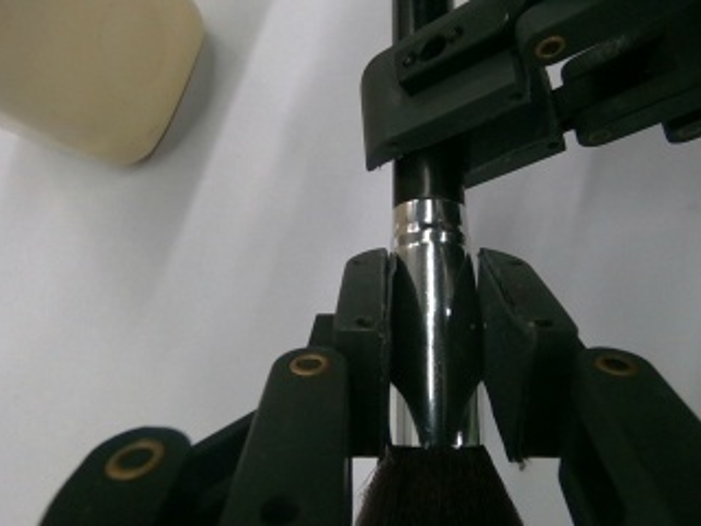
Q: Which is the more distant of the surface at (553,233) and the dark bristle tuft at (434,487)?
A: The surface at (553,233).
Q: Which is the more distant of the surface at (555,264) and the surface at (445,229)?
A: The surface at (555,264).
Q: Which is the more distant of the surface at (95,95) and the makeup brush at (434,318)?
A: The surface at (95,95).
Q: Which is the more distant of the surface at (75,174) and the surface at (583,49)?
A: The surface at (75,174).
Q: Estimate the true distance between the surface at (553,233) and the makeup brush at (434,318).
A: 4.5 in.
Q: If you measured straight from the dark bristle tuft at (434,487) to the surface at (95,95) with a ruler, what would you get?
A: 6.6 in.
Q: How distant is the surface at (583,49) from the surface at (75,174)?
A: 8.7 in.
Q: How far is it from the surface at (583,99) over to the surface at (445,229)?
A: 1.5 in.
